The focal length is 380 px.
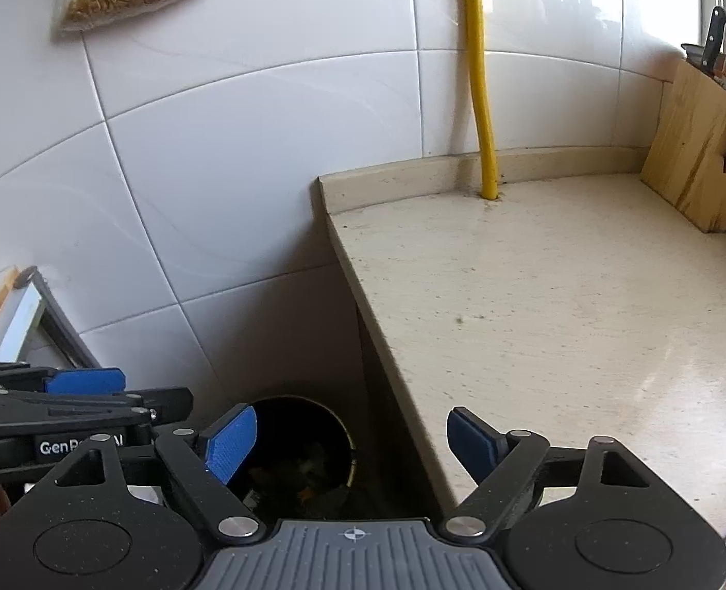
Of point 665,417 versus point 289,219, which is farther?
point 289,219

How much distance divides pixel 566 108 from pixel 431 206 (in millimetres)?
264

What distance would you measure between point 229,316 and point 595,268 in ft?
1.433

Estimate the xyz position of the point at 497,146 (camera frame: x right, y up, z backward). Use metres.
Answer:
(0.174, 0.195, -0.456)

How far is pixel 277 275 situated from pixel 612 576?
1.544 ft

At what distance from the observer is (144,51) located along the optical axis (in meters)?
0.276

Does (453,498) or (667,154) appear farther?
(667,154)

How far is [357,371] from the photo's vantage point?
627 millimetres

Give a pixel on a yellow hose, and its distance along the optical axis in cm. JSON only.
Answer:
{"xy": [482, 104], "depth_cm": 38.9}

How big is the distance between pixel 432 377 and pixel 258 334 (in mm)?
337

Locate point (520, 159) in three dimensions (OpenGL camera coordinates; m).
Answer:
(0.206, 0.182, -0.460)

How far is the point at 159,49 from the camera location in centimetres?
28.2

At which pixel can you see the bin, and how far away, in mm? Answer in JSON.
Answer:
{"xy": [299, 449], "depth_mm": 585}

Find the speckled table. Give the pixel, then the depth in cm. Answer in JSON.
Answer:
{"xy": [561, 311], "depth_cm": 28.4}

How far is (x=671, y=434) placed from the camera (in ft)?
0.612

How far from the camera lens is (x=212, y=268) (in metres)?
0.444

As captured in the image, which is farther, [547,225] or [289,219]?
[289,219]

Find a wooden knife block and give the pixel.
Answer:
(695,156)

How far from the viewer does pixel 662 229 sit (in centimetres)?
38.1

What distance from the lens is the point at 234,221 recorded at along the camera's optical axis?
0.419 m

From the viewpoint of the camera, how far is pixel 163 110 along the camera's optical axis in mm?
321
